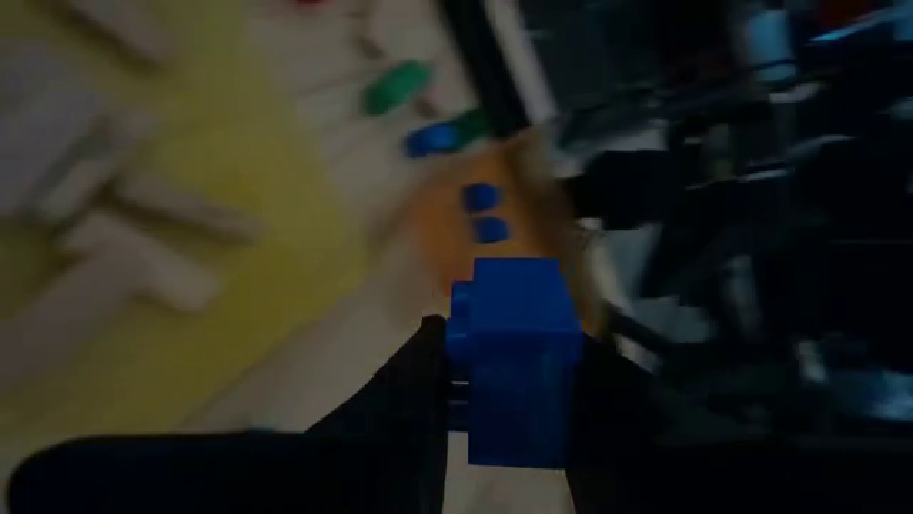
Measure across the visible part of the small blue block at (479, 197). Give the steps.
True size ≈ 3.9 cm
Endpoints: (462, 197), (500, 197)
Size in pixels = 500 - 462 = 38 px
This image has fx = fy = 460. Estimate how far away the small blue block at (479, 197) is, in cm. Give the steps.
Distance = focal length · true size / size in pixels = 460 · 3.9 / 38 = 47.2 cm
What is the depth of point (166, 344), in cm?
26.0
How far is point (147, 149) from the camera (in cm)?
26.5
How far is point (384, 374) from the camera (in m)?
0.074
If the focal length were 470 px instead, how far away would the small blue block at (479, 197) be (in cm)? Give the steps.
Distance = focal length · true size / size in pixels = 470 · 3.9 / 38 = 48.2 cm
